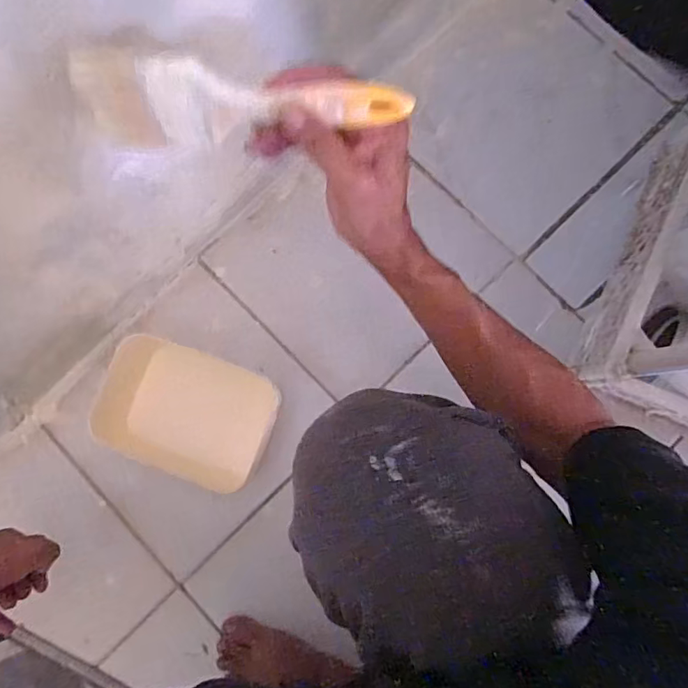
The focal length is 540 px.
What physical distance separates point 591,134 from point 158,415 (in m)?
0.642

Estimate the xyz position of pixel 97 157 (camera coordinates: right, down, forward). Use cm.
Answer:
(-20.9, -15.8, 45.7)

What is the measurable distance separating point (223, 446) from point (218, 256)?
246 millimetres

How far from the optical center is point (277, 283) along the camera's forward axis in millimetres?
689

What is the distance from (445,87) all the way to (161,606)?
0.740 meters

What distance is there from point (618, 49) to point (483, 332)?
53.7 cm

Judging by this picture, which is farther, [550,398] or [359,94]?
[550,398]

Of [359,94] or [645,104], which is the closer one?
[359,94]

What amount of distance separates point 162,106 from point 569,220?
52.0 cm

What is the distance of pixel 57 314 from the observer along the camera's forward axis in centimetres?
60.3

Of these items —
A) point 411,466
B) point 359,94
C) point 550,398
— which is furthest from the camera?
point 550,398

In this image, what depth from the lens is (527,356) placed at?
15.84 inches

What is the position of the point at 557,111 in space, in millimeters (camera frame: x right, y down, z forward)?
(271, -295, 687)

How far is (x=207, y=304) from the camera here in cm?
69.6

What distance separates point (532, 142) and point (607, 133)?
0.300 feet

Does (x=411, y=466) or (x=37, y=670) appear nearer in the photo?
(x=411, y=466)

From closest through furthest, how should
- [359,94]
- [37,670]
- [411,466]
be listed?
[411,466] < [359,94] < [37,670]

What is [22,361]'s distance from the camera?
62.2 cm

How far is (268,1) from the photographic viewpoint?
464 millimetres

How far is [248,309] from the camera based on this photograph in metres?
0.691

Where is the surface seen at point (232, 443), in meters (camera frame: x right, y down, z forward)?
(-0.137, 0.121, 0.658)

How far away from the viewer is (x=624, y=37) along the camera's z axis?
682mm

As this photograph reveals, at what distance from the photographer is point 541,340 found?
653mm
